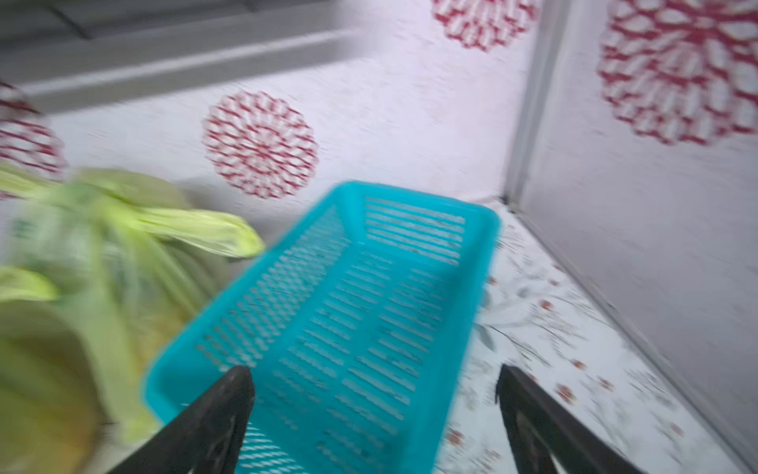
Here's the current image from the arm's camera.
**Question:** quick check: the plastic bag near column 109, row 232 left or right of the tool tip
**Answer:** left

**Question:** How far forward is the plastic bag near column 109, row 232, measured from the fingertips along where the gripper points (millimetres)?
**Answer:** 155

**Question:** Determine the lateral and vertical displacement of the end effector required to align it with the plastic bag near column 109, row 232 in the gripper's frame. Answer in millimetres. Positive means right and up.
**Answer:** [-250, -22]

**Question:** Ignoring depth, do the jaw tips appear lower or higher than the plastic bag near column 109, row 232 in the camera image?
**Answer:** lower

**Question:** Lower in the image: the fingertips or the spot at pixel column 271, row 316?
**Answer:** the fingertips

